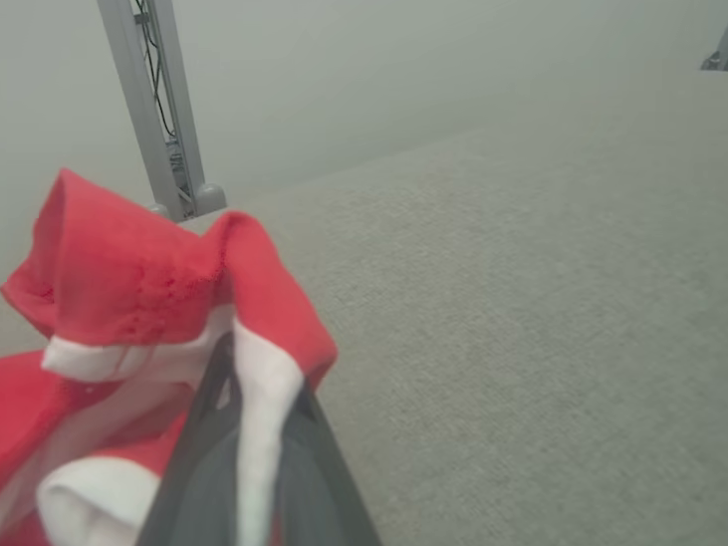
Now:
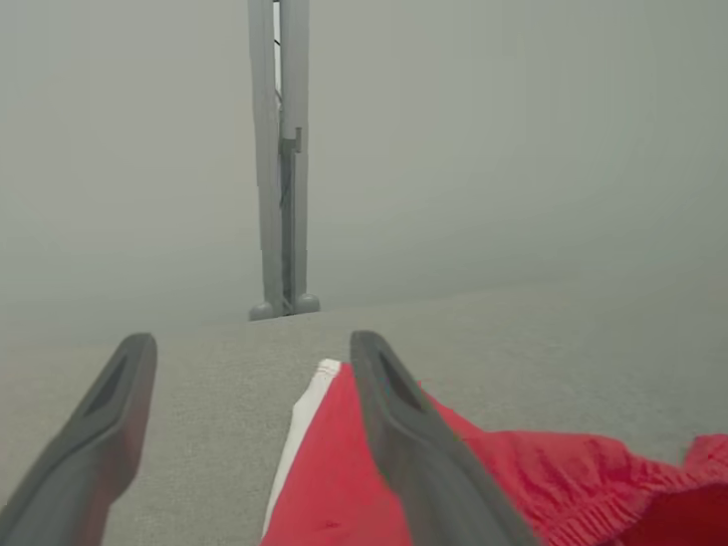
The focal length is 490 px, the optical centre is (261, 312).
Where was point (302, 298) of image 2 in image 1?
[202, 190]
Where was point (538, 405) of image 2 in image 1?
[533, 302]
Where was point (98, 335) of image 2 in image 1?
out of view
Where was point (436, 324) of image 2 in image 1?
[375, 205]
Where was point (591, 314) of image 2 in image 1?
[560, 159]
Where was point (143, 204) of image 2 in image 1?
out of view
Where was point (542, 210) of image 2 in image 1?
[465, 38]
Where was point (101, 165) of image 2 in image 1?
out of view
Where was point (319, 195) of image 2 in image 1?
[197, 53]
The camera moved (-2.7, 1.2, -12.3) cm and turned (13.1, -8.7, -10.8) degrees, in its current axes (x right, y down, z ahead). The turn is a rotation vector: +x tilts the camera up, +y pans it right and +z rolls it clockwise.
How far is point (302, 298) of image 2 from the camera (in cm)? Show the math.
Match in image 1: (202, 190)
Lens distortion: small
Corrected for the turn = (202, 190) rotated by (-13.1, 8.7, 10.8) degrees = (290, 303)
Disparity in x = 290 - 302 = -12 px
Pixels from centre = 290 - 261 = 29 px
Depth = (focal length * move right - pixels from centre * move ahead) / disparity = (490 * (-2.7) - 29 * (-12.3)) / (-12) = (-1323 - (-356.7)) / (-12) = -966.3 / (-12) = 80.5 cm
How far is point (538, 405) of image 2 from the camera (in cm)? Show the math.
Match in image 1: (533, 302)
Lens distortion: small
Corrected for the turn = (533, 302) rotated by (-13.1, 8.7, 10.8) degrees = (638, 487)
Disparity in x = 638 - 538 = 100 px
Pixels from centre = 638 - 261 = 377 px
Depth = (focal length * move right - pixels from centre * move ahead) / disparity = (490 * (-2.7) - 377 * (-12.3)) / 100 = (-1323 - (-4637.1)) / 100 = 3314.1 / 100 = 33.1 cm
